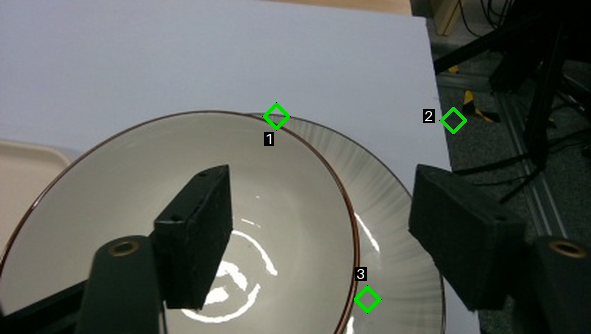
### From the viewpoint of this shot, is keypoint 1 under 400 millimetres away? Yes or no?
yes

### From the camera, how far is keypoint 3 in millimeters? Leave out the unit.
153

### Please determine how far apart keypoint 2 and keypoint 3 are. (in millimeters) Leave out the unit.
1131

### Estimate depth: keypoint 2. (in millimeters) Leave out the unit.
1113

